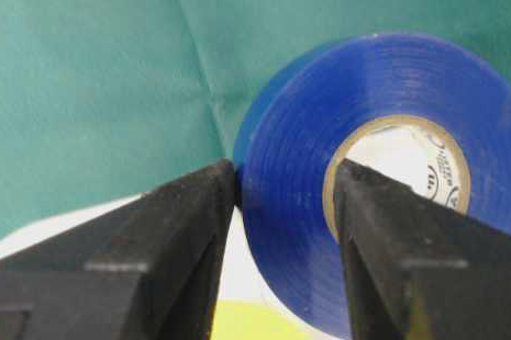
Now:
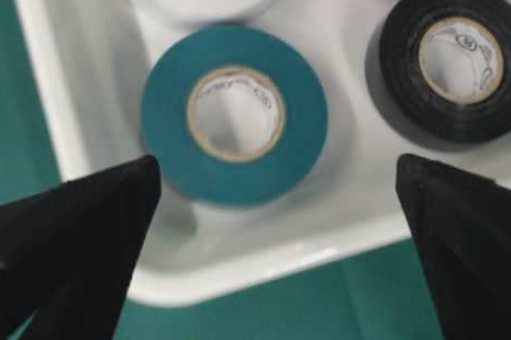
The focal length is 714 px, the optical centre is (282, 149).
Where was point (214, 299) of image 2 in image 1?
out of view
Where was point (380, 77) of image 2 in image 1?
out of view
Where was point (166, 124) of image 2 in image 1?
out of view
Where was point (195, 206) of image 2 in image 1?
out of view
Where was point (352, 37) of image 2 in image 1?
out of view
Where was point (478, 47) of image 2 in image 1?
out of view
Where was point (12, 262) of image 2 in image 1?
on the gripper
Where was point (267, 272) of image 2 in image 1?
out of view
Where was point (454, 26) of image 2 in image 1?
out of view
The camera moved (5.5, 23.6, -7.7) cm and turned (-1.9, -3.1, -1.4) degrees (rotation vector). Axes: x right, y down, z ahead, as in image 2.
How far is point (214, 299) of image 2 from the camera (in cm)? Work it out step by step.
Match in image 1: out of view, so can't triangulate
Estimated depth ≈ 27.8 cm
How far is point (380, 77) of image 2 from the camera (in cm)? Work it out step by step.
Match in image 1: out of view, so can't triangulate
Estimated depth ≈ 29.4 cm
